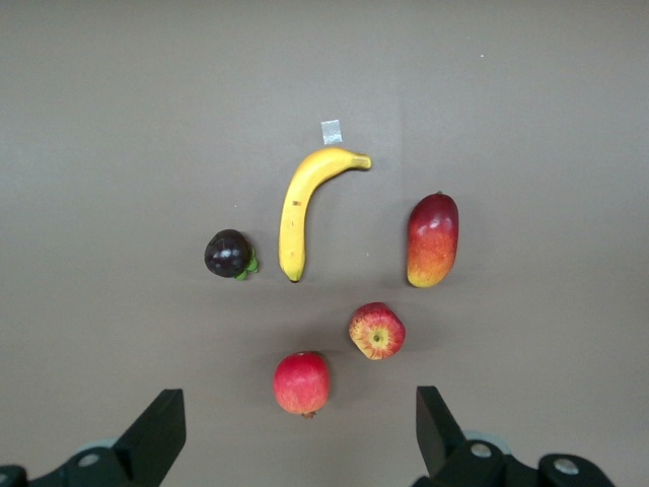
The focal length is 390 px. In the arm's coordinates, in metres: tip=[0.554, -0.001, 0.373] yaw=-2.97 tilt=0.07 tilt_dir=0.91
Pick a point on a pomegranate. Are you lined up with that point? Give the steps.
Pomegranate: at (302, 381)
Spot straight below the gripper: (334, 256)
Gap right in the image ≈ -0.040 m
Gap up in the image ≈ -0.150 m
Image right, in the arm's axes = (cos(yaw), sin(yaw)) = (cos(-2.97), sin(-2.97)) = (-0.985, -0.171)
Image up, in the arm's axes = (-sin(yaw), cos(yaw)) = (0.171, -0.985)
Move = gap right × image right + gap up × image up = -0.040 × (-0.985, -0.171) + (-0.150) × (0.171, -0.985) = (0.014, 0.155) m
New position = tip + move = (0.554, -0.001) + (0.014, 0.155) = (0.568, 0.154) m
Length of the move = √(0.014² + 0.155²) = 0.156 m
Lined up (within 0.02 m)? 0.156 ≥ 0.02, so no
